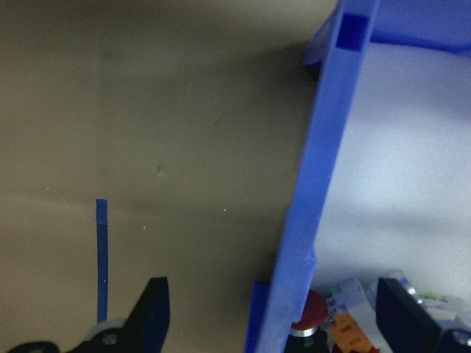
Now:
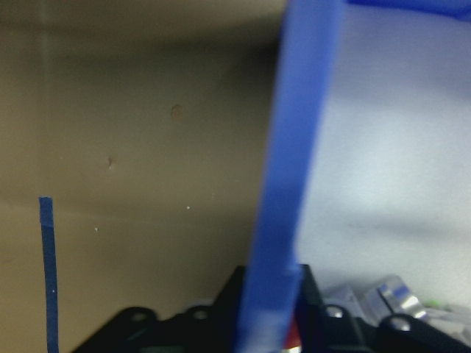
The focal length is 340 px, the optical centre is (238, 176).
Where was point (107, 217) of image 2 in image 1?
[153, 217]
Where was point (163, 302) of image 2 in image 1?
[201, 292]
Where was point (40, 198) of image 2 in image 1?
[97, 200]
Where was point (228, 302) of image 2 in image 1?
moved
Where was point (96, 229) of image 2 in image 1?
[144, 227]
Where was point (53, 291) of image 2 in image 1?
[104, 281]
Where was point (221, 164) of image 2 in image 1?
[254, 171]
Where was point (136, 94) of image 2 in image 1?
[182, 111]
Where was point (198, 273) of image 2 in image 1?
[232, 267]
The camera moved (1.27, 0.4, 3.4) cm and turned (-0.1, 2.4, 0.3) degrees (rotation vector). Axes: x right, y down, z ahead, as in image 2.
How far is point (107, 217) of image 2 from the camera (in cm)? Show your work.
In image 1: (153, 217)
Lens distortion: small
Corrected for the turn = (153, 217) rotated by (0.1, -2.4, -0.3) degrees = (138, 217)
Disparity in x = 138 − 107 = 31 px
Pixels from centre = 138 − 238 = -100 px
Depth = (focal length × move right − pixels from centre × move ahead) / disparity = (340 × 1.27 − (-100) × 3.4) / 31 = (431.8 − (-340)) / 31 = 771.8 / 31 = 24.9 cm
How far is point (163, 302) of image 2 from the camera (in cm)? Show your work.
In image 1: (201, 292)
Lens distortion: small
Corrected for the turn = (201, 292) rotated by (0.1, -2.4, -0.3) degrees = (187, 292)
Disparity in x = 187 − 163 = 24 px
Pixels from centre = 187 − 238 = -51 px
Depth = (focal length × move right − pixels from centre × move ahead) / disparity = (340 × 1.27 − (-51) × 3.4) / 24 = (431.8 − (-173.4)) / 24 = 605.2 / 24 = 25.2 cm
